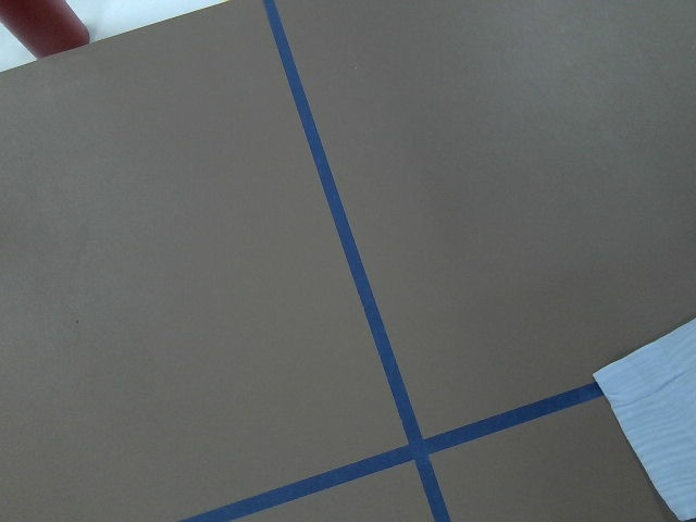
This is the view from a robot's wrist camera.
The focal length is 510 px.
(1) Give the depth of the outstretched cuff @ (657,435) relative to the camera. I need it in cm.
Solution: 32.9cm
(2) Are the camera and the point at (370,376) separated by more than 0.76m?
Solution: no
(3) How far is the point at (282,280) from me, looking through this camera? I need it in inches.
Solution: 14.7in
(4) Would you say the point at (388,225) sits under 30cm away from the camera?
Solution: no
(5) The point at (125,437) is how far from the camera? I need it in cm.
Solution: 35.1cm
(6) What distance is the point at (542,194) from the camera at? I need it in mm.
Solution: 379mm
